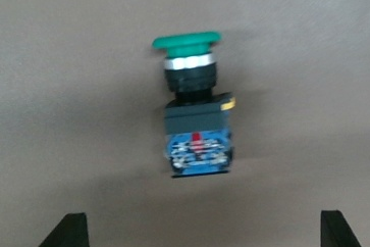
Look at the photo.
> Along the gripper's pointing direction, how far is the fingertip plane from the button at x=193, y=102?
5.8 cm more.
